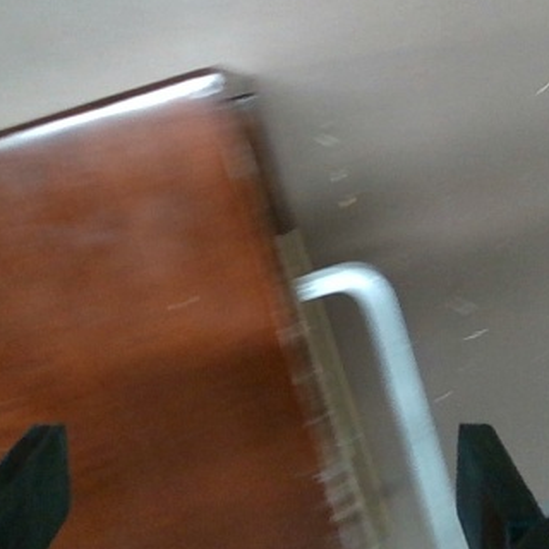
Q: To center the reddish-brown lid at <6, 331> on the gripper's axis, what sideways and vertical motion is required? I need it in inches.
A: The offset is 3.4 inches left and 0.5 inches up.
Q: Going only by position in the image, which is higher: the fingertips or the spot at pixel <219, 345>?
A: In the image, the spot at pixel <219, 345> appears higher than the fingertips.
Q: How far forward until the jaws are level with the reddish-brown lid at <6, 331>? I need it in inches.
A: Approx. 2.2 inches.
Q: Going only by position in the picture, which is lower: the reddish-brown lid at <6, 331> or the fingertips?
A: The fingertips are lower in the picture.
